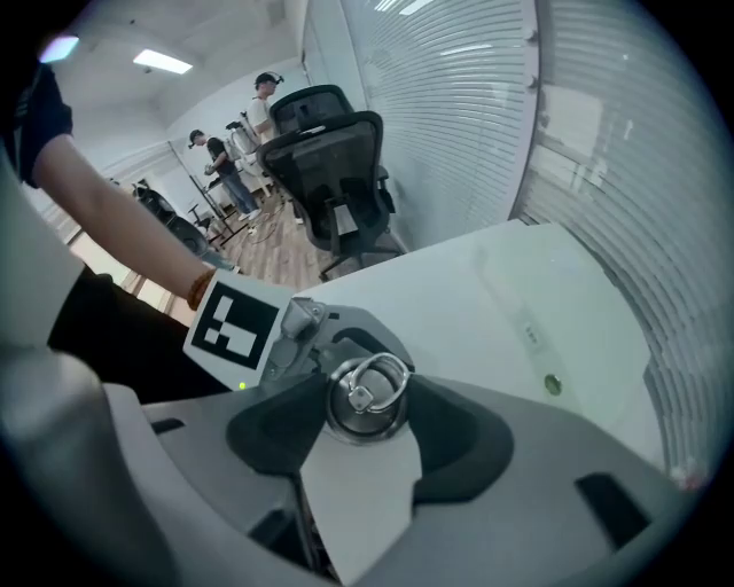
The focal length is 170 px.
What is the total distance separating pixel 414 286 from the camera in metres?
0.29

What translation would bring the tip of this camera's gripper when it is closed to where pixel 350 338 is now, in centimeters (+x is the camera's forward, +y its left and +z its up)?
(8.4, 1.4, -0.1)

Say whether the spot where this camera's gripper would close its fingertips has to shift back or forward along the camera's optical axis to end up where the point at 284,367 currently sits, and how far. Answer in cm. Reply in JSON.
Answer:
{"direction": "forward", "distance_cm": 3.2}

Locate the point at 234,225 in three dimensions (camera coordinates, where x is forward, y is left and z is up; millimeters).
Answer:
(2496, 2370, 1163)

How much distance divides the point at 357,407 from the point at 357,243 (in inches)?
36.70

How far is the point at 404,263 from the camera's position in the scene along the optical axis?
1.072ft

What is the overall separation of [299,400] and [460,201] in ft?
2.42

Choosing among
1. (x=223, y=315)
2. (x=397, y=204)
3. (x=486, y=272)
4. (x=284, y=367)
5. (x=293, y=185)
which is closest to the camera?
(x=223, y=315)

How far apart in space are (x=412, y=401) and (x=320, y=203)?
930 millimetres

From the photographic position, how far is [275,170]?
58.0 cm

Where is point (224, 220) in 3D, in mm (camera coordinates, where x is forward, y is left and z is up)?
(2148, 2280, 1112)

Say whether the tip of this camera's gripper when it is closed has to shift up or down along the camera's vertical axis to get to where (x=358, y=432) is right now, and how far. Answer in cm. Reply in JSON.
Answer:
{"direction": "down", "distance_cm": 3.0}

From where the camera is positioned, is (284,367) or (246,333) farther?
(284,367)

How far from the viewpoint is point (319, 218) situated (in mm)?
889

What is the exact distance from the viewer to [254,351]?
0.11m

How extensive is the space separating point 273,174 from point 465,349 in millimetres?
872

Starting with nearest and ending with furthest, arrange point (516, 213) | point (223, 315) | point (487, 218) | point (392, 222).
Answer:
point (223, 315) → point (516, 213) → point (487, 218) → point (392, 222)

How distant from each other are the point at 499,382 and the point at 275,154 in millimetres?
906

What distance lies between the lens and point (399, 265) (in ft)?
1.07

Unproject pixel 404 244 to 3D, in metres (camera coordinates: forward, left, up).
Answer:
(1.335, -0.284, 0.369)

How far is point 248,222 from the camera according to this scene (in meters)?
2.42

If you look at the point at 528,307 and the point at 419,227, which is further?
the point at 419,227

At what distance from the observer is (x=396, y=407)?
9.0cm

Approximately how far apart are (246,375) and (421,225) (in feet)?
3.40

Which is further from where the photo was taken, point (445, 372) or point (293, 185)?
point (293, 185)

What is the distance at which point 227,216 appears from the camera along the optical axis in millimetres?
2739

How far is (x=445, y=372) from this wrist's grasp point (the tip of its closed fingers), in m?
0.16
